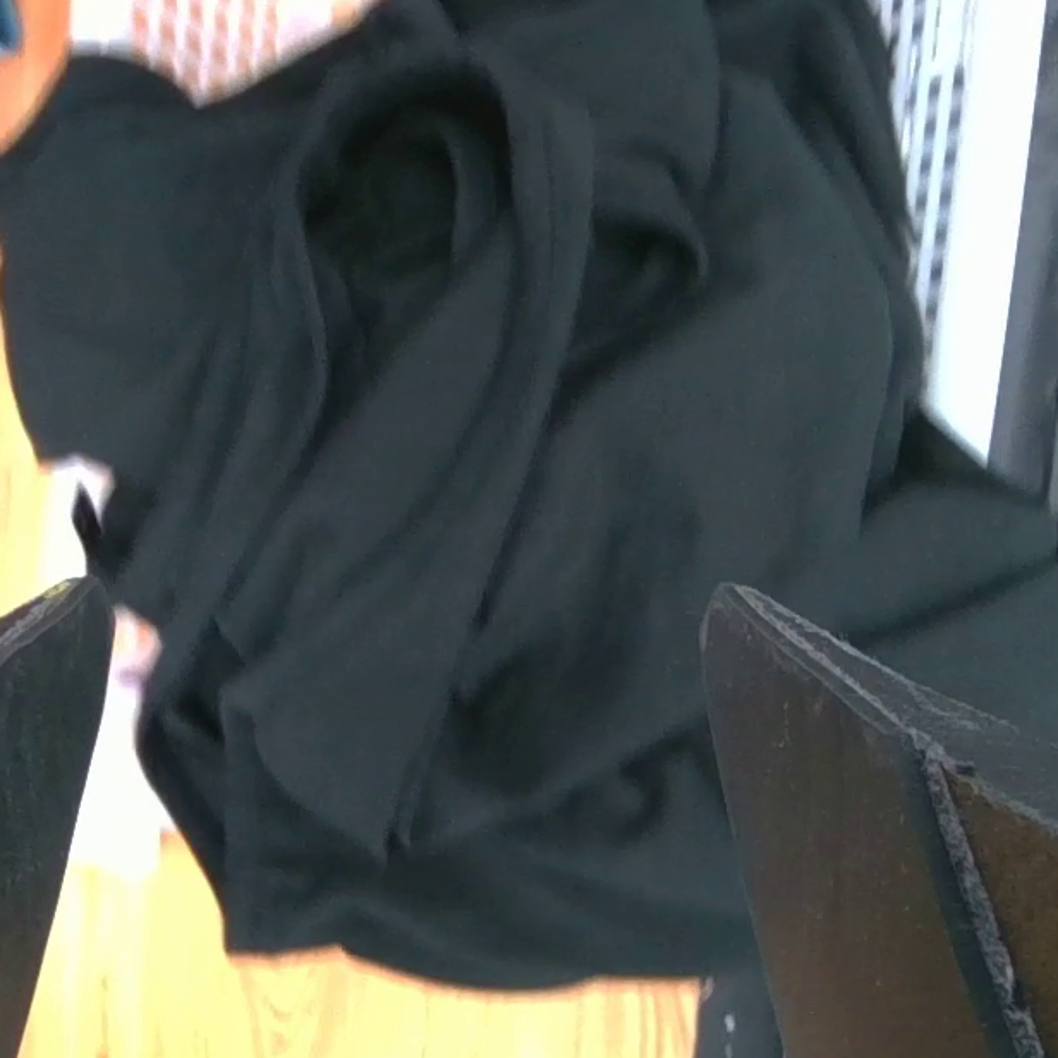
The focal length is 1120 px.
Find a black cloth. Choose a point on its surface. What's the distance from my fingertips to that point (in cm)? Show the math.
Where the fingertips would meet: pixel (407, 613), depth ≈ 14.9 cm
Black cloth: pixel (461, 308), depth ≈ 26.9 cm
Ahead = object depth − fingertip depth = 26.9 − 14.9 = 12.0 cm
Right of the fingertips ≈ 1.2 cm
Down from the fingertips ≈ -5.8 cm
Distance = √(ahead² + right² + down²) = √(12.0² + 1.2² + (-5.8)²) = 13.4 cm
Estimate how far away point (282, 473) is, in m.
0.29
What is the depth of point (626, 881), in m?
0.26
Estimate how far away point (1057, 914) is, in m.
0.07
